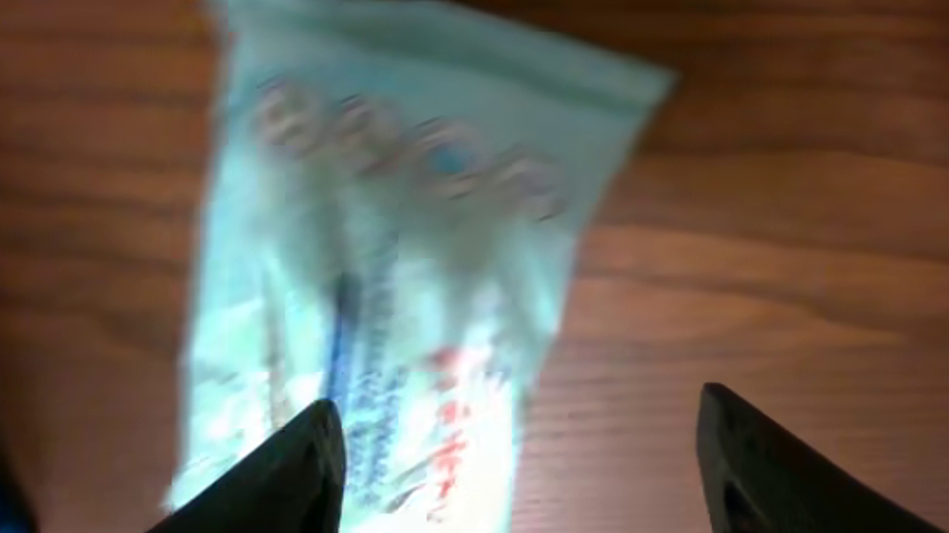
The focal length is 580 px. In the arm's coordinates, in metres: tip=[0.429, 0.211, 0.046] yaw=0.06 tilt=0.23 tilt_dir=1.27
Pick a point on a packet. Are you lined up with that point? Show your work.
Packet: pixel (427, 124)
Going straight down, the gripper lands at: (490, 327)
Gap right in the picture ≈ -0.015 m
Gap up in the picture ≈ 0.050 m
Picture right, in the arm's axes = (cos(yaw), sin(yaw)) = (cos(0.06), sin(0.06)) = (0.998, 0.060)
Picture up, in the arm's axes = (-sin(yaw), cos(yaw)) = (-0.060, 0.998)
Move = gap right × picture right + gap up × picture up = -0.015 × (0.998, 0.060) + 0.050 × (-0.060, 0.998) = (-0.018, 0.049) m
Target = tip + move = (0.429, 0.211) + (-0.018, 0.049) = (0.411, 0.260) m
Distance to move = √((-0.018)² + 0.049²) = 0.052 m
Lined up (within 0.02 m)? 0.052 ≥ 0.02, so no
